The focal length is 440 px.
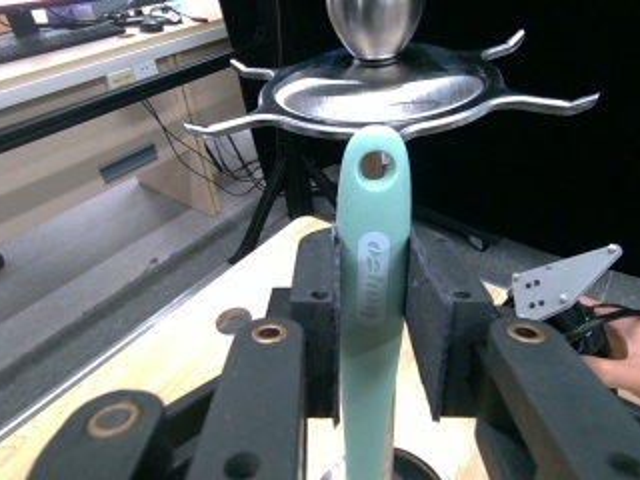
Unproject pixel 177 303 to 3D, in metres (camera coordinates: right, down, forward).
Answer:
(-0.458, 0.203, 1.403)

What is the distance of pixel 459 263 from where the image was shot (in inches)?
3.51

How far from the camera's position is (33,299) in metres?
1.442

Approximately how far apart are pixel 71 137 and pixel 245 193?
2.474ft

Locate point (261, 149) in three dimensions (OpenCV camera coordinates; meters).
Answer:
(-0.230, -0.357, 1.711)

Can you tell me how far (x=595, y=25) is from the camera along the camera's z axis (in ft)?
3.431

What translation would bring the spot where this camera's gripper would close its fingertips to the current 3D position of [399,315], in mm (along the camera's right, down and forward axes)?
(10, 13, 4)

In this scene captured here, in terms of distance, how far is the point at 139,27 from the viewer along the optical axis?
1502 millimetres

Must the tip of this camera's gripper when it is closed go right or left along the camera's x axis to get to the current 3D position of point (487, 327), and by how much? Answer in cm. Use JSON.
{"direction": "right", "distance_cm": 1.8}

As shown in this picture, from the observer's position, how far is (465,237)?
165.6cm

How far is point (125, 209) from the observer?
184.4 centimetres

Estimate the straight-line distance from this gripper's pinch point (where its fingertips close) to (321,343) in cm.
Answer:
3.8

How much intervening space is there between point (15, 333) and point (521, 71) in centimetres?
167.6

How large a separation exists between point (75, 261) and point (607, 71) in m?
1.776

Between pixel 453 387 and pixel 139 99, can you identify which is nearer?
pixel 453 387

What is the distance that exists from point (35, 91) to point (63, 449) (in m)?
1.356

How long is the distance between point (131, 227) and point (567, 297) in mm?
1690

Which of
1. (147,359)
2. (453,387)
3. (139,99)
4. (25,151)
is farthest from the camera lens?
(25,151)

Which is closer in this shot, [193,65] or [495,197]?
[193,65]

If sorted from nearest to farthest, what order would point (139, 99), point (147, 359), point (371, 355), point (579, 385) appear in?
1. point (579, 385)
2. point (371, 355)
3. point (147, 359)
4. point (139, 99)

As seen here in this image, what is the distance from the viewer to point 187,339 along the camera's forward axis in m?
0.574

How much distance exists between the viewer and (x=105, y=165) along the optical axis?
1.367m

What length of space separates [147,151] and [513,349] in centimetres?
156.9

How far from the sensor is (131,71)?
1306mm

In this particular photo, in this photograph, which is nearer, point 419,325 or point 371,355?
point 419,325

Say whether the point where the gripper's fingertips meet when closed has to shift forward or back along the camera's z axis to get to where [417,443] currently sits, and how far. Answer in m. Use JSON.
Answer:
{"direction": "forward", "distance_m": 0.328}

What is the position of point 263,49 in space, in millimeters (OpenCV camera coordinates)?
(-171, -578, 1313)
